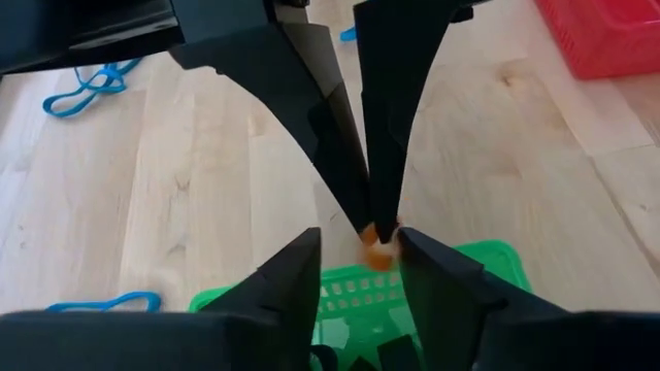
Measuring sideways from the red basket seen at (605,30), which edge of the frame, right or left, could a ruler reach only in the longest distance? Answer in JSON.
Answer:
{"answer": "left"}
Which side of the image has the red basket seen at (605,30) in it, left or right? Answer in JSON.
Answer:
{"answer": "right"}
